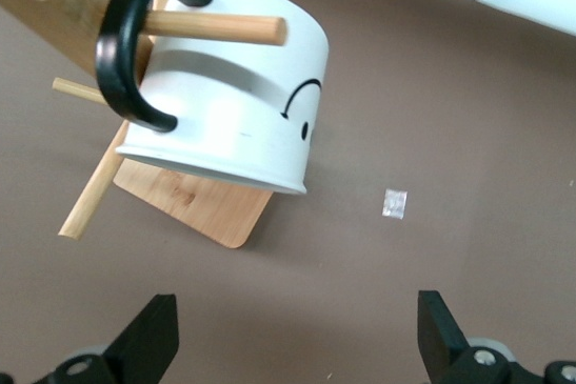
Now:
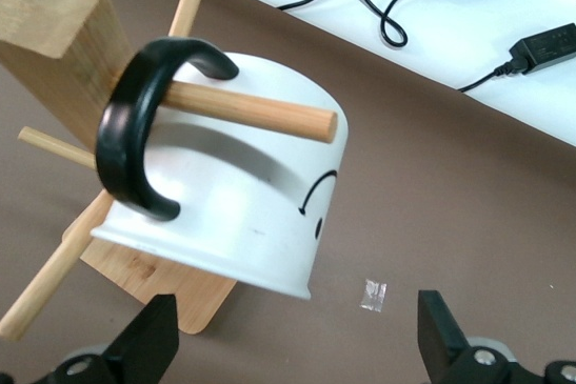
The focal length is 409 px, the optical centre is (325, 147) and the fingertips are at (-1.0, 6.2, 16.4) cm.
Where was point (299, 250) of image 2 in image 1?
[286, 149]
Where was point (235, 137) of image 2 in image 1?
[216, 56]
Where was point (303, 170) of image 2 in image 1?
[281, 80]
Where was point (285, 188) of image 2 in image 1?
[266, 96]
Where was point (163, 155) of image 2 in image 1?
[160, 79]
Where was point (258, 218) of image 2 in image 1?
[244, 123]
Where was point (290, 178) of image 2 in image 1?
[269, 87]
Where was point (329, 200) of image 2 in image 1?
[315, 107]
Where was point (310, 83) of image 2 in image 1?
[281, 0]
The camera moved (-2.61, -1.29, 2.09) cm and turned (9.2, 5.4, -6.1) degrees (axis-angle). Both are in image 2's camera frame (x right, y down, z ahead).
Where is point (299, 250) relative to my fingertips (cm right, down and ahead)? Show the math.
Match in image 1: (286, 149)
Lens distortion: small
Without the rotation = (286, 149) rotated by (-9.2, -5.4, 6.1) degrees = (242, 209)
Shift in x = 242 - 299 = -57 px
Pixels from centre = 242 - 325 = -83 px
Depth = (focal length × move right - pixels from centre × move ahead) / shift = (409 × (-2.61) - (-83) × 2.09) / (-57) = (-1067.49 - (-173.47)) / (-57) = -894.02 / (-57) = 15.7 cm
Right of the camera = (x - centre x) × depth / focal length = (299 - 325) × 15.7 / 409 = -1.0 cm
Down from the camera = (y - centre y) × depth / focal length = (250 - 147) × 15.7 / 409 = 4.0 cm
Offset = (right, down, depth) - fingertips = (-1.0, 4.0, 15.7) - (-1.0, 6.2, 16.4) = (0.0, -2.2, -0.7) cm
Between the fingers? no
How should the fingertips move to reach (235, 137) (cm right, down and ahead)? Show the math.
Match in image 1: (216, 56)
Lens distortion: small
Without the rotation = (216, 56) rotated by (-9.2, -5.4, 6.1) degrees = (184, 108)
Shift in x = 184 - 235 = -51 px
Pixels from centre = 184 - 325 = -141 px
Depth = (focal length × move right - pixels from centre × move ahead) / shift = (409 × (-2.61) - (-141) × 2.09) / (-51) = (-1067.49 - (-294.69)) / (-51) = -772.8 / (-51) = 15.2 cm
Right of the camera = (x - centre x) × depth / focal length = (235 - 325) × 15.2 / 409 = -3.3 cm
Down from the camera = (y - centre y) × depth / focal length = (137 - 147) × 15.2 / 409 = -0.4 cm
Offset = (right, down, depth) - fingertips = (-3.3, -0.4, 15.2) - (-1.0, 6.2, 16.4) = (-2.3, -6.6, -1.2) cm
Between the fingers? no
